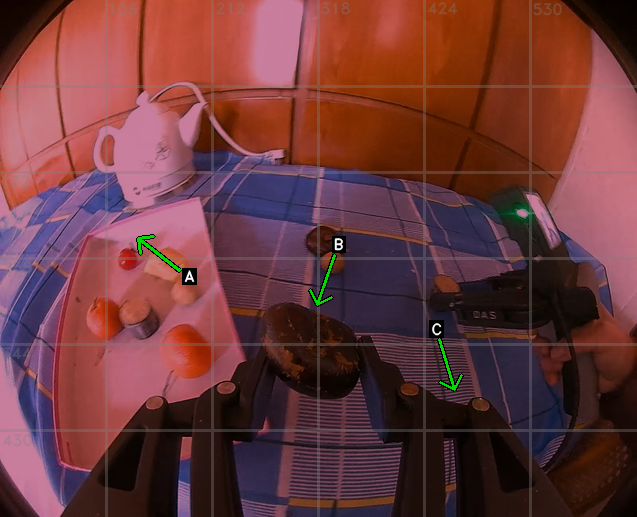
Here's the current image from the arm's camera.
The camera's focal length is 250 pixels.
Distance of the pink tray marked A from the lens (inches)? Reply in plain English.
The pink tray marked A sits about 10.5 in away.
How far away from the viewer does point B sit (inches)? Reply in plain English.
It's roughly 9.3 in from the lens.
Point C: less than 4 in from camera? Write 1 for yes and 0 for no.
0
